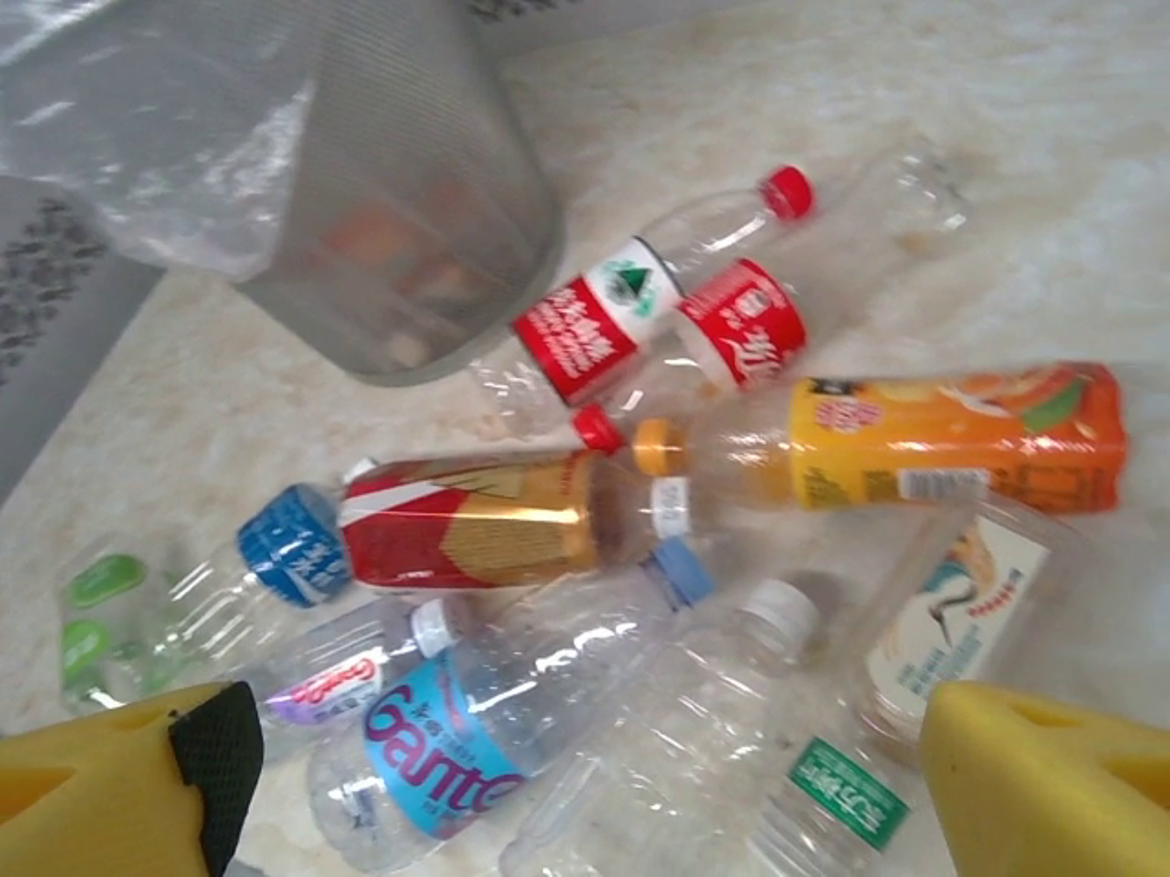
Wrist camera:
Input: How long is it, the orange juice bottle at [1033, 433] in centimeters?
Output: 20.1 cm
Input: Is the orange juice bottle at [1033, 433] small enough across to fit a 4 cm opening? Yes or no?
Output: no
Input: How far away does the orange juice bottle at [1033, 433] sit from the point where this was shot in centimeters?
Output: 27.5 cm
